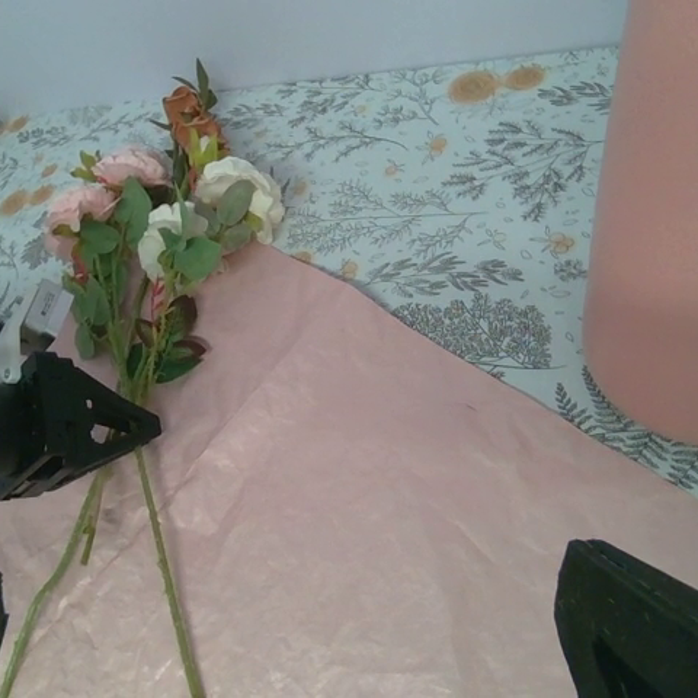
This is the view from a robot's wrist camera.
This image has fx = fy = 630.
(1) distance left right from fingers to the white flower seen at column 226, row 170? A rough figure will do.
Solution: Left: 0.05 metres
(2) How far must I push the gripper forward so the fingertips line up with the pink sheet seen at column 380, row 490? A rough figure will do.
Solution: Roughly 0.23 metres
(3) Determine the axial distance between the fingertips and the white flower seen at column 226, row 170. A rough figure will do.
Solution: Roughly 0.42 metres
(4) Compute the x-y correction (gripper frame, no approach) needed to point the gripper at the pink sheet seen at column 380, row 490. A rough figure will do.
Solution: Right: 0.06 metres; down: 0.16 metres
